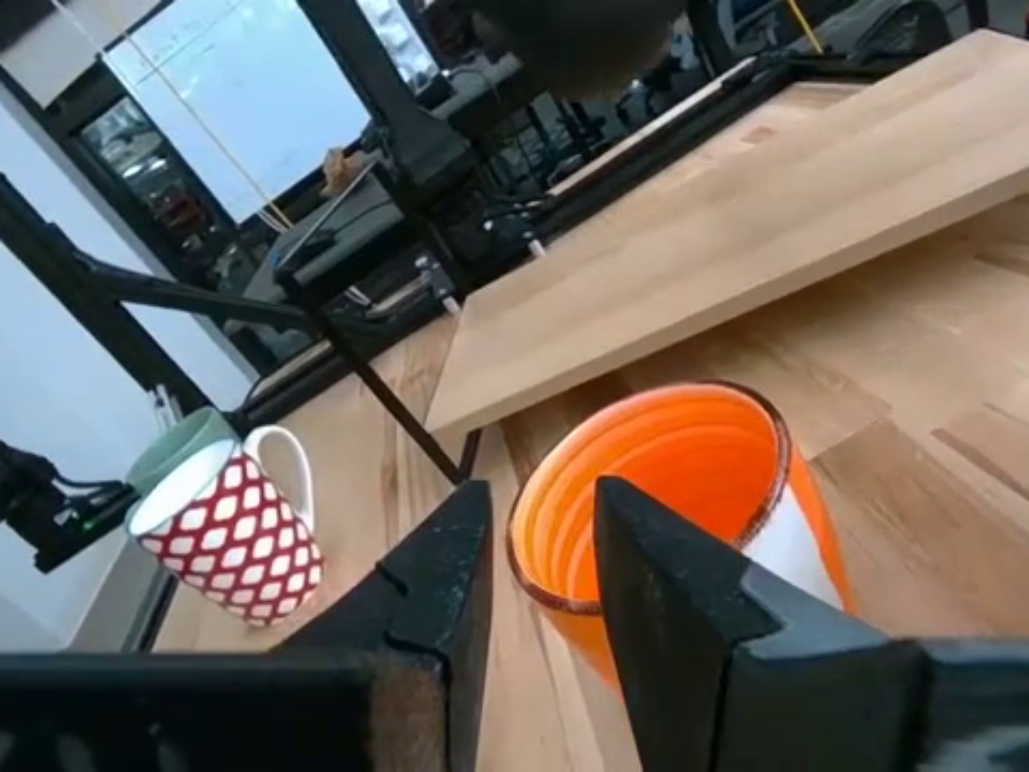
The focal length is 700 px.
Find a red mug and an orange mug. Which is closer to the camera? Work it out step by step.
Red mug: pixel (215, 522), depth ≈ 40.9 cm
Orange mug: pixel (691, 440), depth ≈ 23.0 cm
Depths: 23.0 < 40.9
Closer to the camera: orange mug
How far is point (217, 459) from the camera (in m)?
0.429
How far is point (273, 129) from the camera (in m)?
2.975
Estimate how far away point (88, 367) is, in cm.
296.4
